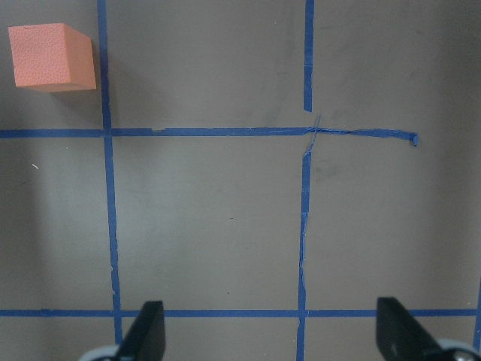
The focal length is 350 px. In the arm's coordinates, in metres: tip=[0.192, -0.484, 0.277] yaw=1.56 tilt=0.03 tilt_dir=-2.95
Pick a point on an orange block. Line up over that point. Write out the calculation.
Orange block: at (52, 54)
Where the gripper would land: (253, 206)
Gap right in the image ≈ -0.203 m
Gap up in the image ≈ 0.173 m
Image right, in the arm's axes = (cos(yaw), sin(yaw)) = (cos(1.56), sin(1.56)) = (0.011, 1.000)
Image up, in the arm's axes = (-sin(yaw), cos(yaw)) = (-1.000, 0.011)
Move = gap right × image right + gap up × image up = -0.203 × (0.011, 1.000) + 0.173 × (-1.000, 0.011) = (-0.175, -0.201) m
New position = tip + move = (0.192, -0.484) + (-0.175, -0.201) = (0.017, -0.685) m
Distance to move = √((-0.175)² + (-0.201)²) = 0.267 m
Lined up before moving (within 0.02 m)? 0.267 ≥ 0.02, so no
